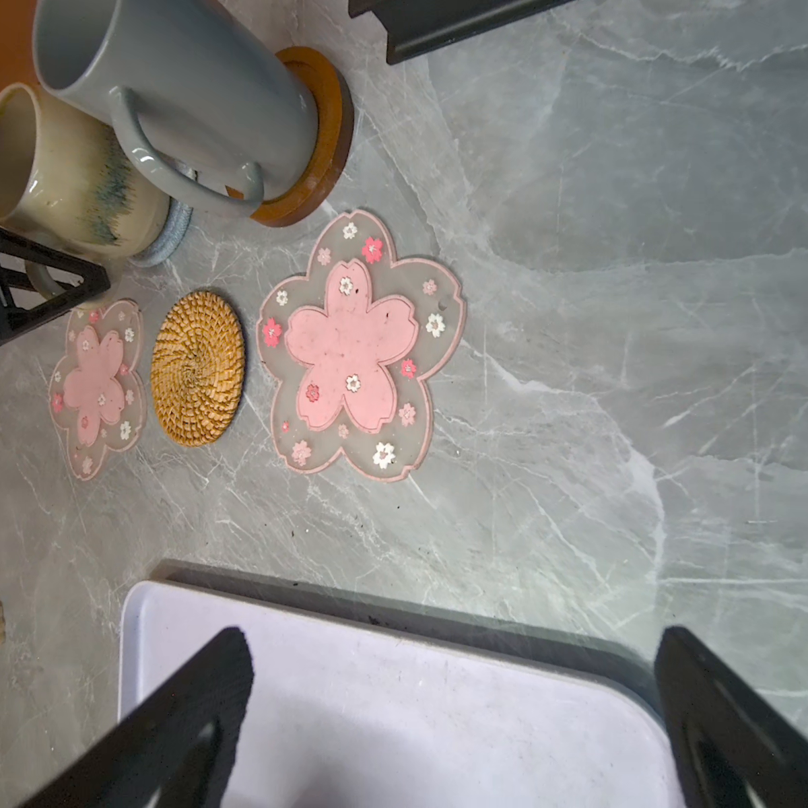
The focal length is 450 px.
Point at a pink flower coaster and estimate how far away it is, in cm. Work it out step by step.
Location: (361, 324)
Opposite edges: (317, 470), (387, 231)
Size in the image = √((387 - 317)² + (470 - 231)²) = 249 px
True size ≈ 14.2 cm
Distance from the camera = focal length · true size / size in the image = 450 · 14.2 / 249 = 25.7 cm
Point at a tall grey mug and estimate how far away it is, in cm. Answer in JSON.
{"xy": [159, 65], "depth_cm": 20.5}
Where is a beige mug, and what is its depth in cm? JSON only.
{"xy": [60, 186], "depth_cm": 28.3}
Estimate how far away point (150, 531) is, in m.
0.356
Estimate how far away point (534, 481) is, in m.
0.221
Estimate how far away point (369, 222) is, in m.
0.274
